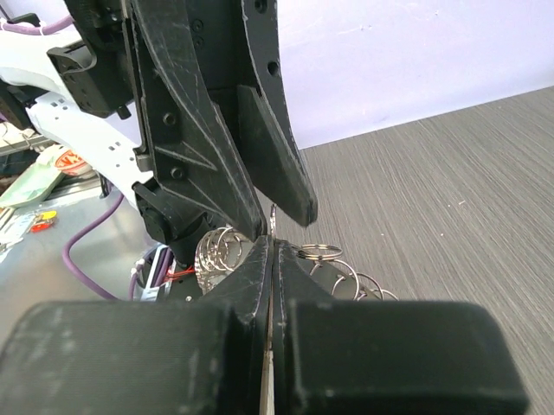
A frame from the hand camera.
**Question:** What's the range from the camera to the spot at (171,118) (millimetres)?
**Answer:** Approximately 174 mm.

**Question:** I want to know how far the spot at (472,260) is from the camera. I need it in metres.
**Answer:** Approximately 0.389 m.

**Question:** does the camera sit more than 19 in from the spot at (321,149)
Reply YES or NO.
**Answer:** YES.

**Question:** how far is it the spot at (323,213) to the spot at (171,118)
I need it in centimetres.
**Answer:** Approximately 36.8 cm.

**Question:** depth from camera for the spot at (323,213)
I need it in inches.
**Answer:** Approximately 20.3 in.

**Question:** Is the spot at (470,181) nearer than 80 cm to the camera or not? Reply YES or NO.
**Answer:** YES.

